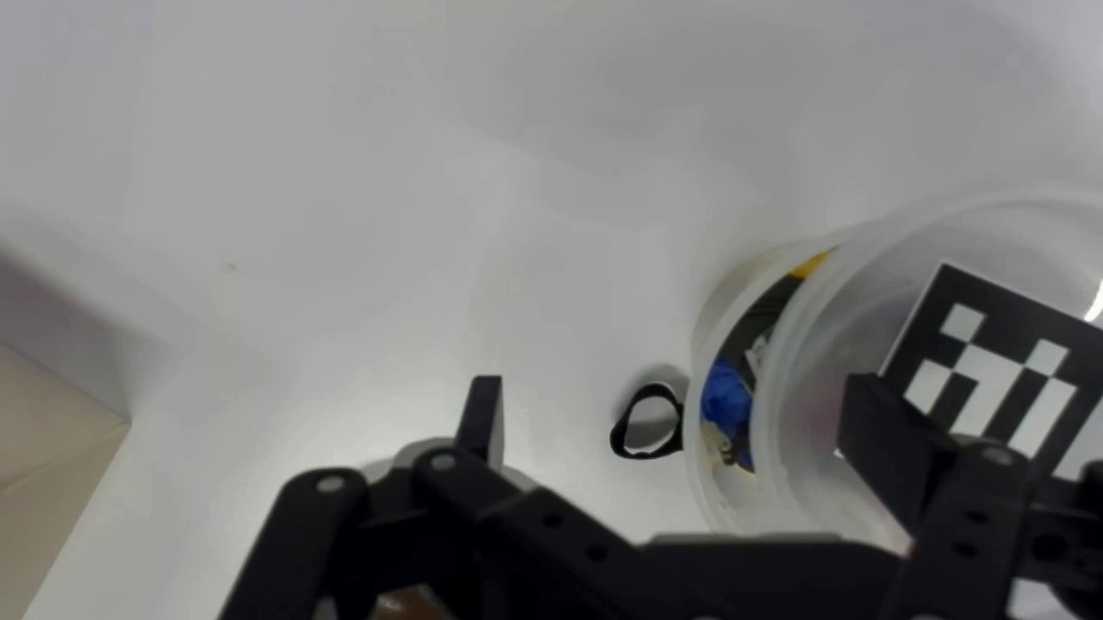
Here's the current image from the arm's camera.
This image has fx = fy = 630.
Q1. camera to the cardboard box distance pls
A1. 23.2 cm

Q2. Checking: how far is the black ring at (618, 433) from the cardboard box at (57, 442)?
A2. 20.9 cm

